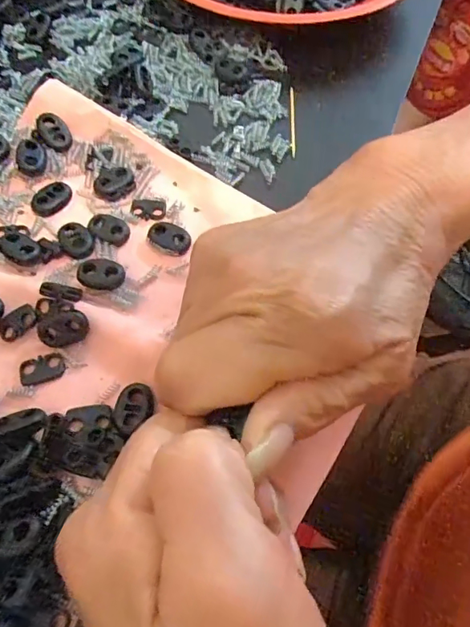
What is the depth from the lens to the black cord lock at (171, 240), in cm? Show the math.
Edge pixels: (149, 228), (190, 247)
True size across the view ≈ 2.2 cm
Apparent size = √((190 - 149)² + (247 - 228)²) = 45 px
Focal length ≈ 500 px
Distance from the camera = focal length · true size / apparent size = 500 · 2.2 / 45 = 24.4 cm
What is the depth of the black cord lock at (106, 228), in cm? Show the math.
Edge pixels: (89, 222), (129, 237)
True size across the view ≈ 2.1 cm
Apparent size = √((129 - 89)² + (237 - 222)²) = 43 px
Distance from the camera = focal length · true size / apparent size = 500 · 2.1 / 43 = 24.4 cm
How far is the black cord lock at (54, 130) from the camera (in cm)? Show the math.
Edge pixels: (54, 114), (54, 150)
True size across the view ≈ 2.0 cm
Apparent size = 150 - 114 = 36 px
Distance from the camera = focal length · true size / apparent size = 500 · 2.0 / 36 = 27.8 cm
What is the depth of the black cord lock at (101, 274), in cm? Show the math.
Edge pixels: (76, 275), (125, 275)
True size across the view ≈ 2.3 cm
Apparent size = 125 - 76 = 49 px
Distance from the camera = focal length · true size / apparent size = 500 · 2.3 / 49 = 23.5 cm
